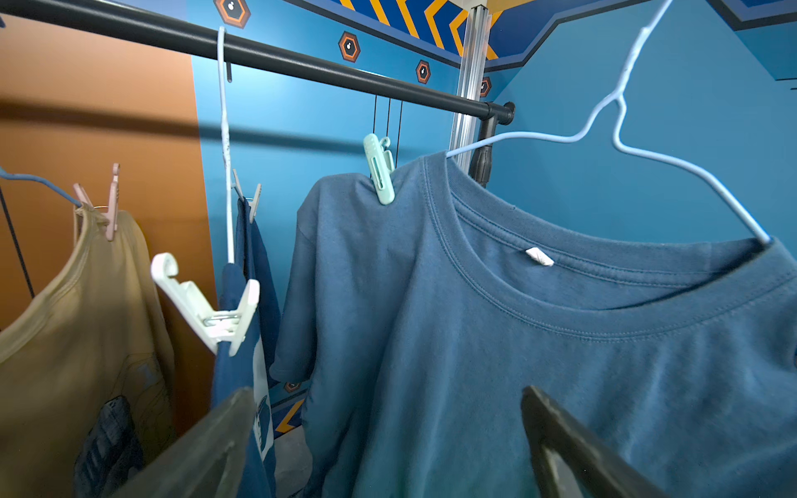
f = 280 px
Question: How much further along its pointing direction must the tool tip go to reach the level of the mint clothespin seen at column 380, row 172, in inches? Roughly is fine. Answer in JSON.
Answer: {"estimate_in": 7}

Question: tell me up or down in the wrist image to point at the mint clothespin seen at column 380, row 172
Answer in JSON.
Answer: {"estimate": "up"}

